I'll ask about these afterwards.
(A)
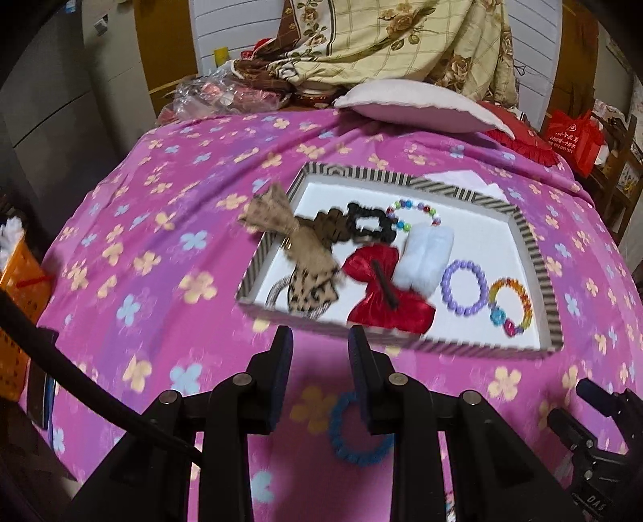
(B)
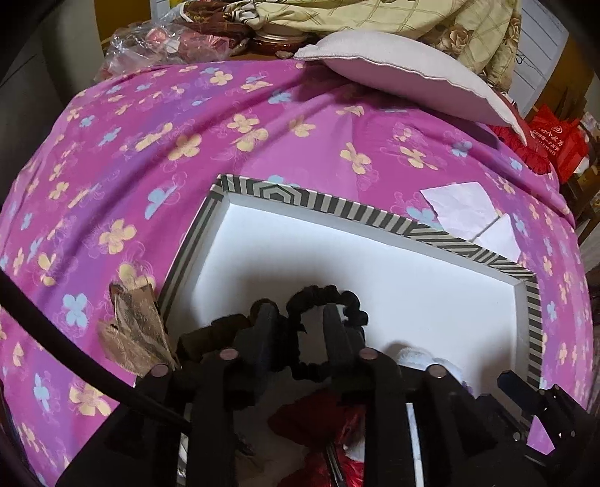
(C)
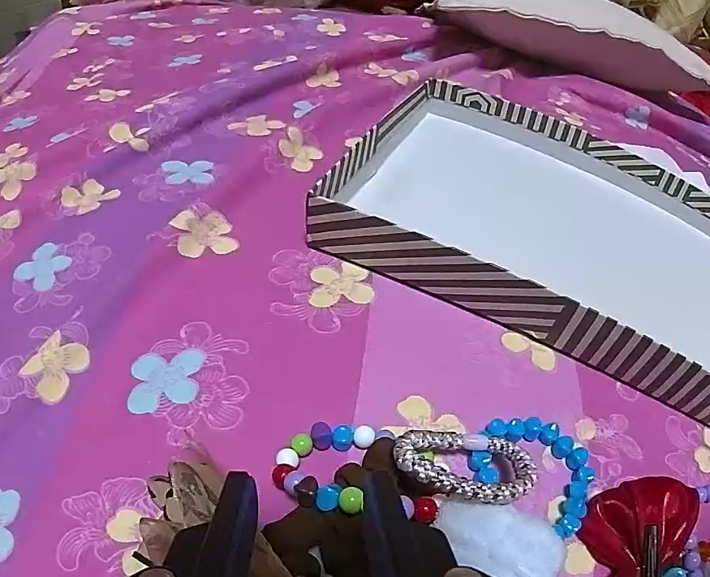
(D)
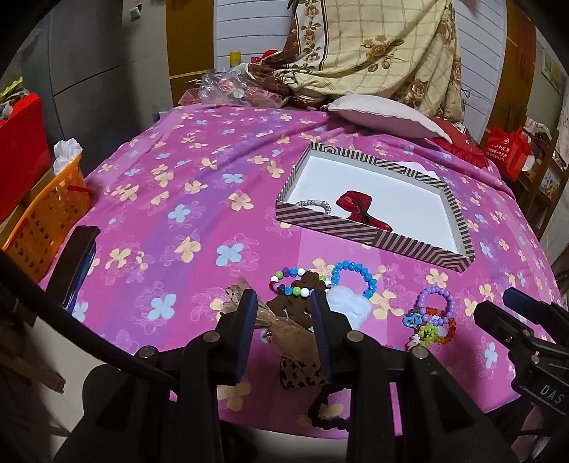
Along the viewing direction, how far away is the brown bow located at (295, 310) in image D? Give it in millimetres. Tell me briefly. Somewhere near 213 mm.
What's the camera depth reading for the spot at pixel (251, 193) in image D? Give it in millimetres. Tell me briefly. Roughly 367 mm from the viewpoint.
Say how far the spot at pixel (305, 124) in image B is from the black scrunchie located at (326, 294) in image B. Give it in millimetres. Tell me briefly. Close to 204 mm.
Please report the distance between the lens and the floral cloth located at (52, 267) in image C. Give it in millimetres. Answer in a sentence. I'd estimate 265 mm.
